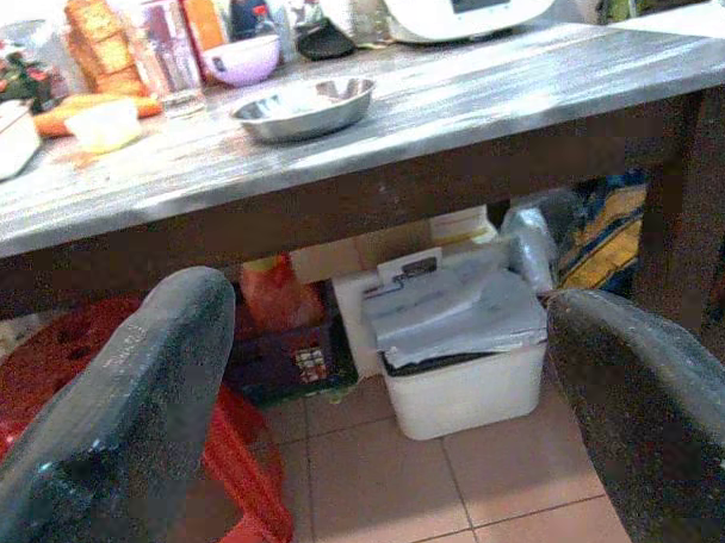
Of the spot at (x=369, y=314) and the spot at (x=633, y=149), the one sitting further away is the spot at (x=369, y=314).
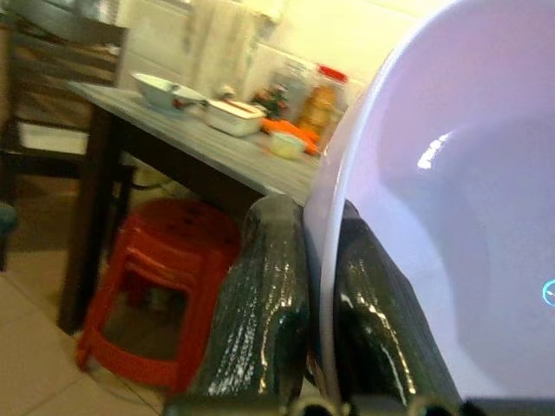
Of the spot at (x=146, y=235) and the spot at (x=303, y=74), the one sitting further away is the spot at (x=303, y=74).
